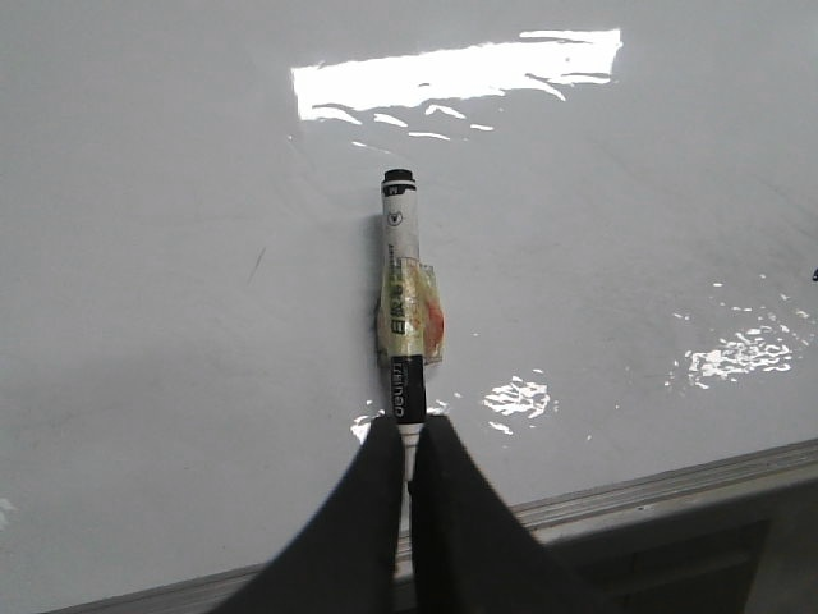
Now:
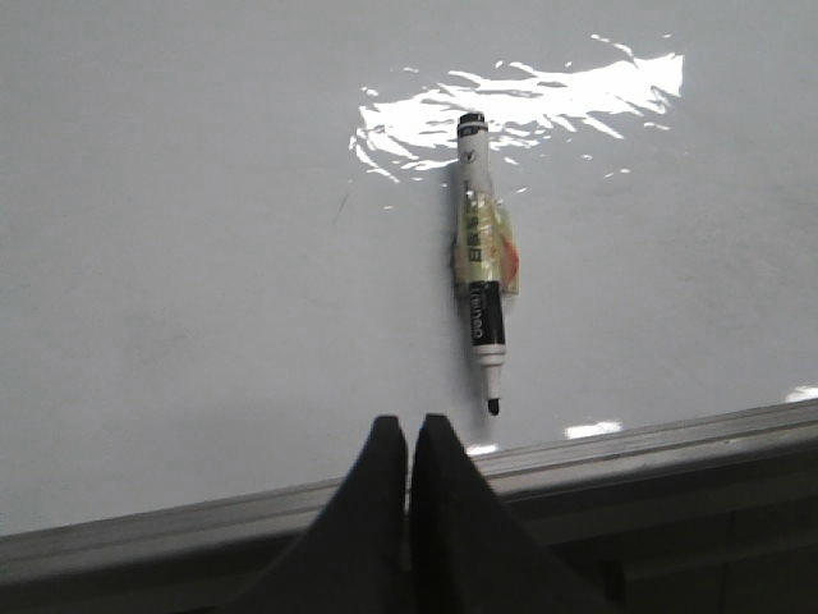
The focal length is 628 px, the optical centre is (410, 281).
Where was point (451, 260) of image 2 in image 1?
[374, 323]
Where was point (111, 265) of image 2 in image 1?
out of view
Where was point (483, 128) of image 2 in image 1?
[410, 187]
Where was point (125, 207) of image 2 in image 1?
[5, 263]
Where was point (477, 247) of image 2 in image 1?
[400, 318]
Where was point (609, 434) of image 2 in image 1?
[528, 503]
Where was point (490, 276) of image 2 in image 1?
[413, 350]
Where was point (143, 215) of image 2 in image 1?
[27, 272]
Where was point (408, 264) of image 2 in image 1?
[328, 326]
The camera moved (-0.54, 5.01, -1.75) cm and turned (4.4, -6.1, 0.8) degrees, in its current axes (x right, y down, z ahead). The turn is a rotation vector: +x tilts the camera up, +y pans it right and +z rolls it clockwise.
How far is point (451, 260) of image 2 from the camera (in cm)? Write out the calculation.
In image 1: (374, 323)
Lens distortion: small
Without the rotation = (374, 323) rotated by (-4.4, 6.1, -0.8) degrees = (442, 372)
Shift in y = 372 − 260 = 112 px
Pixels from centre = 372 − 281 = 91 px
Depth = (focal length × move down − pixels from centre × move ahead) ÷ shift = (628 × 5.01 − 91 × (-1.75)) ÷ 112 = (3146.28 − (-159.25)) ÷ 112 = 3305.53 ÷ 112 = 29.5 cm
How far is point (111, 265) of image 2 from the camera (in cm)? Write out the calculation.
In image 1: out of view, so can't triangulate
Estimated depth ≈ 29.0 cm
